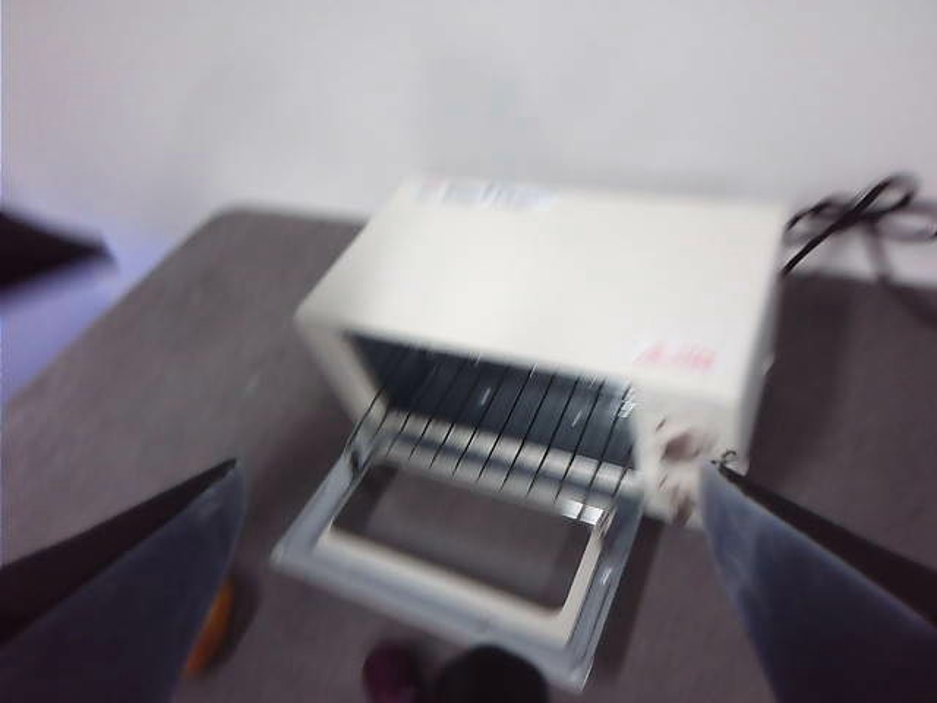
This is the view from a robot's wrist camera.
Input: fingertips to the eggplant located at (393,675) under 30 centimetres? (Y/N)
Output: N.
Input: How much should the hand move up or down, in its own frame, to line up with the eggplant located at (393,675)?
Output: 35.1 centimetres down.
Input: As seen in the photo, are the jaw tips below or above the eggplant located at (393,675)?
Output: Above.
